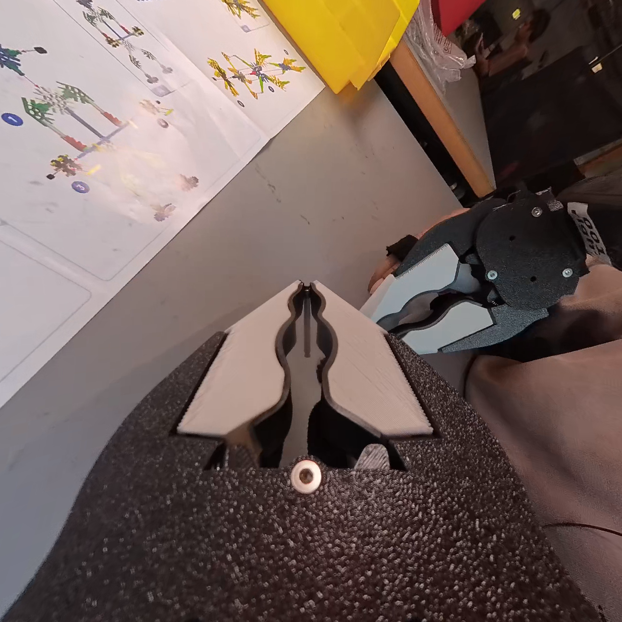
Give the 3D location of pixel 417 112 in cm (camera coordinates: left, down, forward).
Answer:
(-20.4, -38.1, 50.1)

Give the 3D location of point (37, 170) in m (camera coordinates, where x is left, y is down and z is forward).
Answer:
(0.130, -0.067, 0.124)

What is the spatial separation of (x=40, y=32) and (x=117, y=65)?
0.034 m

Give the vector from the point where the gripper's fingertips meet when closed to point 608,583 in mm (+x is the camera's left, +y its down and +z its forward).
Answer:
(-196, 194, 20)

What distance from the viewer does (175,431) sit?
0.064m

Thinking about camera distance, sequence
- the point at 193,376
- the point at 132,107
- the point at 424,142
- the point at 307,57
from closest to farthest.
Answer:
1. the point at 193,376
2. the point at 132,107
3. the point at 307,57
4. the point at 424,142

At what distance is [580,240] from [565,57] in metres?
1.323

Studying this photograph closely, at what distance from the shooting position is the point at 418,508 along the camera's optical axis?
48mm

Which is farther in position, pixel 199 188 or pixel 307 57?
pixel 307 57

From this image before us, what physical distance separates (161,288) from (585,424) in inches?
13.60

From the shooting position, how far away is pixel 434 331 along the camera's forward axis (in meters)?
0.187

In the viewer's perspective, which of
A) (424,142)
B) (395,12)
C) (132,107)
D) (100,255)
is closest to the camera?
(100,255)

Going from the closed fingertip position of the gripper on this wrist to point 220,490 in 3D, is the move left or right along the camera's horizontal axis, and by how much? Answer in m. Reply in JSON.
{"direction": "left", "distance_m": 0.017}

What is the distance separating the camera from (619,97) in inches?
29.81

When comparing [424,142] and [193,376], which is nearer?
[193,376]

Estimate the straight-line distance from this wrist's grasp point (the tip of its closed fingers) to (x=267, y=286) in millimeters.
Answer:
46

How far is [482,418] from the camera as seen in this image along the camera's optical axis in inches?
11.72

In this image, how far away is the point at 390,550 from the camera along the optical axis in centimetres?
4.3

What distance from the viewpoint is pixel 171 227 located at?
0.156 m

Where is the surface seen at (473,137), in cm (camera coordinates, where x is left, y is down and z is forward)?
(-35.2, -37.5, 56.6)

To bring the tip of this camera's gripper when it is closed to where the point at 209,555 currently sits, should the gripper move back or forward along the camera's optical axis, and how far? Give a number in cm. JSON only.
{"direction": "back", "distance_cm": 11.1}

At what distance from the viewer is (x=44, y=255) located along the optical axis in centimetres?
11.6

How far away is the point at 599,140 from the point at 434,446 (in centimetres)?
121.8

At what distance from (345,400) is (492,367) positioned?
1.140ft

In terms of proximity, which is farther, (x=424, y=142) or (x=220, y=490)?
(x=424, y=142)

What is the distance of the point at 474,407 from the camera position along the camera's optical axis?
312mm
